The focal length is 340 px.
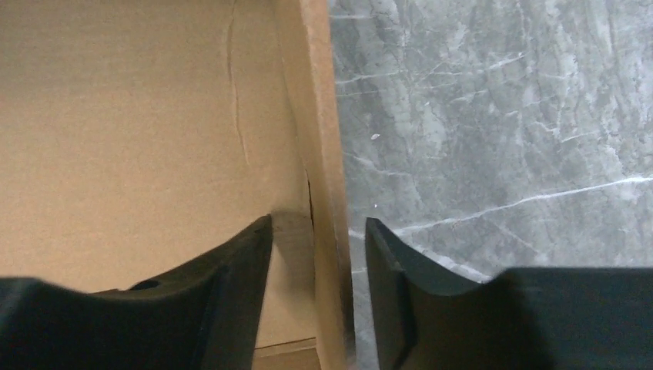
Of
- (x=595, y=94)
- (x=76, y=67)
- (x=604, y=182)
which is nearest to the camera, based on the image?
(x=76, y=67)

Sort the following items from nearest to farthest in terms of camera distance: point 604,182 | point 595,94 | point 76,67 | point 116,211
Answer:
point 76,67, point 116,211, point 595,94, point 604,182

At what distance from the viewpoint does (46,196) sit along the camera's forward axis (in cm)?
13.4

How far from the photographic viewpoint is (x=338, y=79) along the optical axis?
0.457 ft

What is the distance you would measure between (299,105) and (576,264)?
0.200 m

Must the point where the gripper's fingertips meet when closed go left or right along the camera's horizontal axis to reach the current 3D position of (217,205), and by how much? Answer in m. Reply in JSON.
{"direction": "left", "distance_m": 0.045}

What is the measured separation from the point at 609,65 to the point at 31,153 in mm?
255

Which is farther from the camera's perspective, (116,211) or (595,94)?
(595,94)

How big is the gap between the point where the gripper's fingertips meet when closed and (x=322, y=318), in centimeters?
4.8

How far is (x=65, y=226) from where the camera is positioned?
140 millimetres

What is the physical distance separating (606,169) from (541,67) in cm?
7.7

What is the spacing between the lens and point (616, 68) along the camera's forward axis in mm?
160

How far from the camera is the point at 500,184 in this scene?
173 millimetres

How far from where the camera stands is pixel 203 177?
0.142m

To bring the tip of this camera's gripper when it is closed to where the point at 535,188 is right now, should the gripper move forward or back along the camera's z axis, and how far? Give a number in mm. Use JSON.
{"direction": "forward", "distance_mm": 29}

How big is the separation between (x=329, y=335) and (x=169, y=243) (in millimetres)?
83

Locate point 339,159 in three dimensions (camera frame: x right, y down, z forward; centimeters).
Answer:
(0.2, -0.6, 8.5)

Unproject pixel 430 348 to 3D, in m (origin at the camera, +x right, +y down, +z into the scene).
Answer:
(0.017, 0.029, 0.058)

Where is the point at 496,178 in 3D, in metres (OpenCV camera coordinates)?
(0.084, -0.003, 0.171)

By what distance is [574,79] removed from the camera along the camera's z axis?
15.8cm

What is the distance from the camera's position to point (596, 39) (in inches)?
6.00

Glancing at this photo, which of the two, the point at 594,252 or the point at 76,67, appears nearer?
the point at 76,67

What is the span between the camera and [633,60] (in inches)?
6.29

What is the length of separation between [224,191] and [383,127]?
0.249 feet

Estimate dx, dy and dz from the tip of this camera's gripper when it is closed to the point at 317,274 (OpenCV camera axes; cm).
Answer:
(-0.2, 2.6, 1.5)
